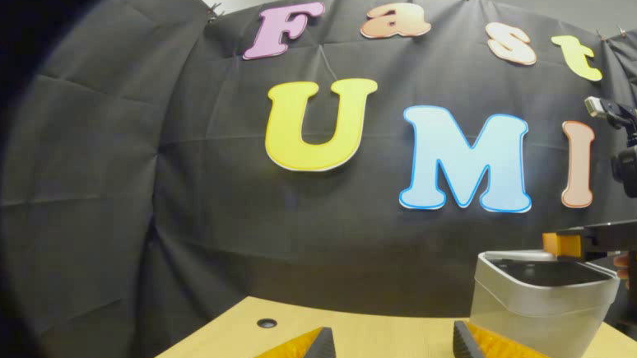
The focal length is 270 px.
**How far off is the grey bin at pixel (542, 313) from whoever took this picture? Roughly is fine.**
approx. 8 in

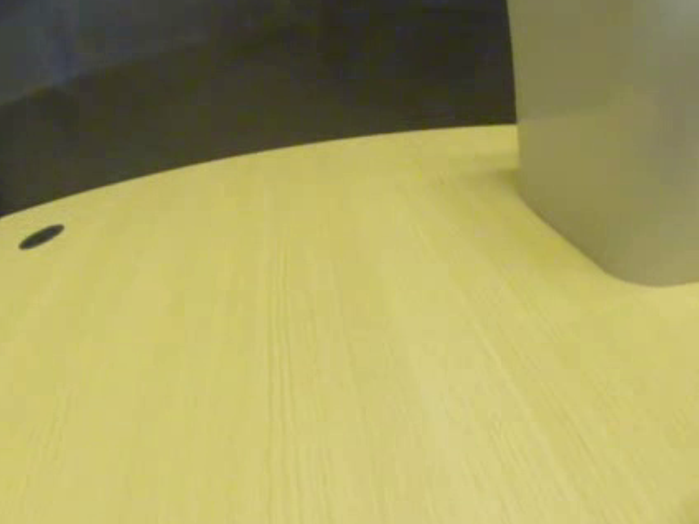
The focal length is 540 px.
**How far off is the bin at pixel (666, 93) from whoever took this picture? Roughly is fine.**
approx. 9 in

